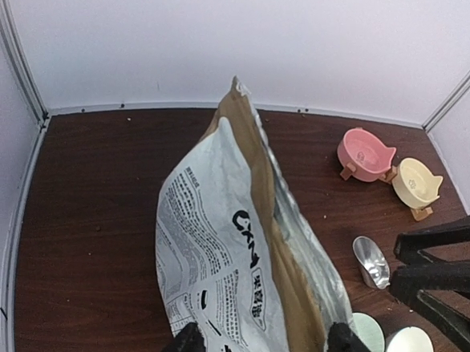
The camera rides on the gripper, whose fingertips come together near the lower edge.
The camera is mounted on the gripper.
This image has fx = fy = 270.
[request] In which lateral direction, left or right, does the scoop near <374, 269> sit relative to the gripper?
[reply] Looks like right.
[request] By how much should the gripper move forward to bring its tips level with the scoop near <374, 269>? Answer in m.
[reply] About 0.287 m.
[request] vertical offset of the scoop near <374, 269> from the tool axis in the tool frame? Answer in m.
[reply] Move the gripper 0.212 m down.
